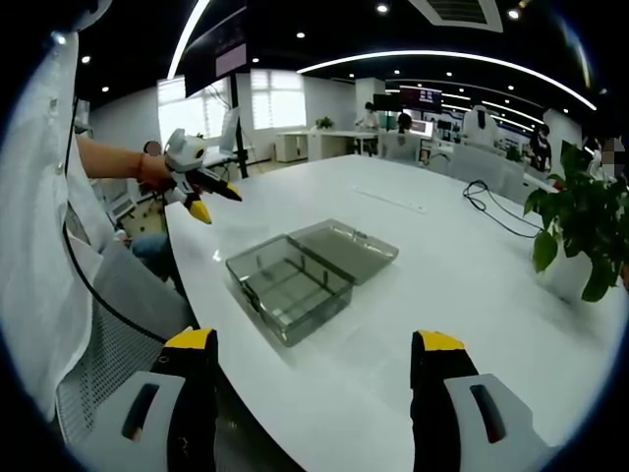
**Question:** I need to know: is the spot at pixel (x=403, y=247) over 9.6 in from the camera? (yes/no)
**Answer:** Yes.

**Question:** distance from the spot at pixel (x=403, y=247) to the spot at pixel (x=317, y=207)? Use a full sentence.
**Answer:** The estimated distance from the spot at pixel (x=317, y=207) to the spot at pixel (x=403, y=247) is 10.4 in.

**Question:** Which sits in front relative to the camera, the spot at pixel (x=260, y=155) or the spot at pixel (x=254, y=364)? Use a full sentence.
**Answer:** Between the spot at pixel (x=260, y=155) and the spot at pixel (x=254, y=364), the one closer to the camera is the spot at pixel (x=254, y=364).

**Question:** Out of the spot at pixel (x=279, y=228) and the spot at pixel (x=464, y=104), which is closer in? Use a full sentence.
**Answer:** Between the spot at pixel (x=279, y=228) and the spot at pixel (x=464, y=104), the one closer to the camera is the spot at pixel (x=279, y=228).

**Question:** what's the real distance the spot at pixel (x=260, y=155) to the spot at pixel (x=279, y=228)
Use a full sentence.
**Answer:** Between the spot at pixel (x=260, y=155) and the spot at pixel (x=279, y=228), the distance is 206.3 in.

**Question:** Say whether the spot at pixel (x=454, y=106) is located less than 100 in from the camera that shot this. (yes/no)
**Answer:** No.

